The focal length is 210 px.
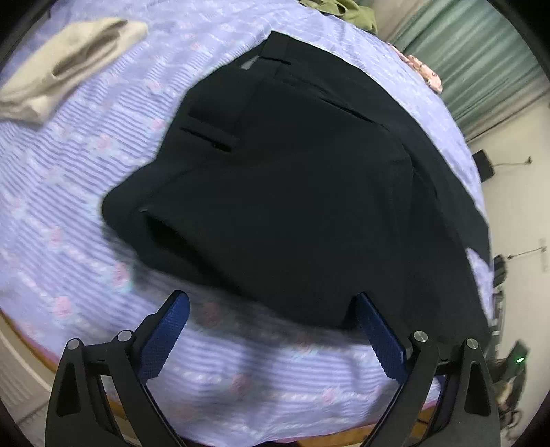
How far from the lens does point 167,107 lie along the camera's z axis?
16.9cm

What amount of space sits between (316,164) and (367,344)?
0.549ft

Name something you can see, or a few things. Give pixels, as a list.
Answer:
- folded beige garment (65, 65)
- black pants (292, 192)
- green curtains (481, 58)
- lilac striped bedsheet (62, 213)

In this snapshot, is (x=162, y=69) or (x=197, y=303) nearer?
(x=197, y=303)

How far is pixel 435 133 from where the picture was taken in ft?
1.245

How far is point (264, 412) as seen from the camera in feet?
0.429

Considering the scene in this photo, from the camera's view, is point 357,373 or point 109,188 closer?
point 109,188

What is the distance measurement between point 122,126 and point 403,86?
2.116 ft

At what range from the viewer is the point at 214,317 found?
0.140 metres

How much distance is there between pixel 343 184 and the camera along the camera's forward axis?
13.0cm

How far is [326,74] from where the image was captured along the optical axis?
0.808ft

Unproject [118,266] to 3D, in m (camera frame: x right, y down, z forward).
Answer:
(-0.115, 0.024, 0.126)

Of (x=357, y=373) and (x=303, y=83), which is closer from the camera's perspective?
(x=357, y=373)

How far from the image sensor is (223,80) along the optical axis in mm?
144

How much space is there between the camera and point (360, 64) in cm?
32.3

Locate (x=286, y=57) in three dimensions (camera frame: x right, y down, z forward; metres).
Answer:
(0.021, -0.264, 0.237)

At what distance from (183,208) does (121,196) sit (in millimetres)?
48

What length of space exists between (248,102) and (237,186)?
0.085 metres
